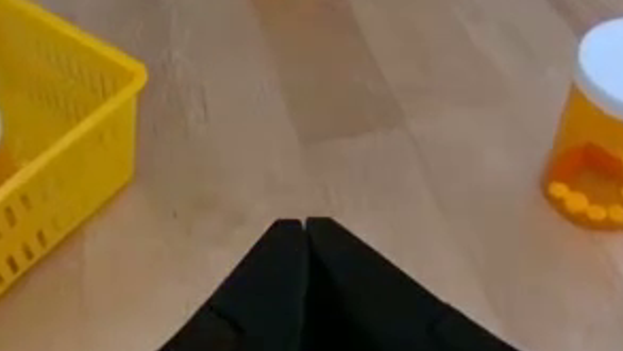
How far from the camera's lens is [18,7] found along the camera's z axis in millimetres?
267

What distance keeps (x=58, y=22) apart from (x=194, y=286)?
11.6 centimetres

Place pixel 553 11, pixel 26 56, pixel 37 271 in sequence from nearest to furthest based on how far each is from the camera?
pixel 37 271, pixel 26 56, pixel 553 11

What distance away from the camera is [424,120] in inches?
11.86

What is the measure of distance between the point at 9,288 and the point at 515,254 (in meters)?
0.185

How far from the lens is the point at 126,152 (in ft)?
0.844

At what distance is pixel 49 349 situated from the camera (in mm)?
232

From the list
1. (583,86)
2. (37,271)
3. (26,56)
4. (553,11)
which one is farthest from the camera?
(553,11)

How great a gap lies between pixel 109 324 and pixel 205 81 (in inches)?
4.95

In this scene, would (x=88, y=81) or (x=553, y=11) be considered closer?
(x=88, y=81)

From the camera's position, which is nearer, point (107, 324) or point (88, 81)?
point (107, 324)

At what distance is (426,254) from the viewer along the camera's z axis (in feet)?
0.849

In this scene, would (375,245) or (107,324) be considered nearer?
(107,324)

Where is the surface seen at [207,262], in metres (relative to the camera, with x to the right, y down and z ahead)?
(-0.039, 0.032, 0.256)

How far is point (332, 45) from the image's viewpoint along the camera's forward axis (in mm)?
333

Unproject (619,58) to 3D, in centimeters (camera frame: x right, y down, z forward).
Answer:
(9.5, -3.7, 22.7)

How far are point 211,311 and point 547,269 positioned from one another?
204 mm

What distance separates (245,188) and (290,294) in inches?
7.86

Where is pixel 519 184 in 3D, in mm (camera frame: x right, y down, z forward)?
(79, 3, 279)

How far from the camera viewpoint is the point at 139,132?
296 millimetres

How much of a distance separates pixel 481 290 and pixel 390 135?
77 mm

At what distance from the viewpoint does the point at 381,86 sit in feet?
1.030

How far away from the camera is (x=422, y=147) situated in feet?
0.954
